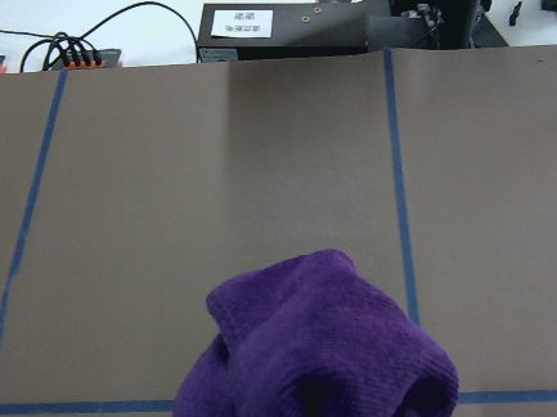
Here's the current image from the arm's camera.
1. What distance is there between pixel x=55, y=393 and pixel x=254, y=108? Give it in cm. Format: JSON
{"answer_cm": 36.5}
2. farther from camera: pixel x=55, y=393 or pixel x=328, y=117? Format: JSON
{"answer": "pixel x=328, y=117"}
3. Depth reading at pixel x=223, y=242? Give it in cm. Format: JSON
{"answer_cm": 62.1}
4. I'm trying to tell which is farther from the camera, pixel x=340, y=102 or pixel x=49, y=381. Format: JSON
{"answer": "pixel x=340, y=102"}
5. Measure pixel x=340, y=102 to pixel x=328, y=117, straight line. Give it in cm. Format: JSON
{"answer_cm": 2.6}
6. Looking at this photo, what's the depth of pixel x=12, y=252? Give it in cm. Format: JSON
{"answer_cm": 63.3}
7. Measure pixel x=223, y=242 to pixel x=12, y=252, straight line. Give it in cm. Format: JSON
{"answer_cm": 22.3}
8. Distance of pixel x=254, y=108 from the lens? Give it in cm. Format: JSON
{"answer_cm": 69.8}
